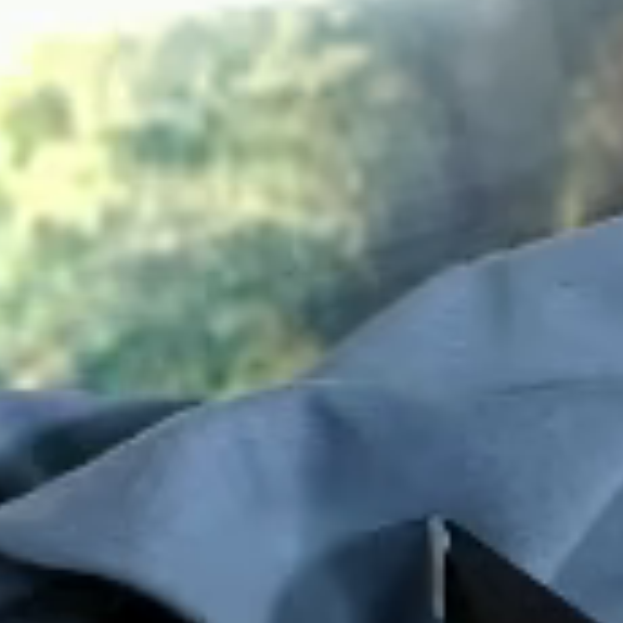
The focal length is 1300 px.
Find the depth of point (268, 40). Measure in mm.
About 204mm from the camera.
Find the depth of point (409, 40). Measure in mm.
About 214mm from the camera.
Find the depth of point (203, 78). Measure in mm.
About 201mm from the camera.
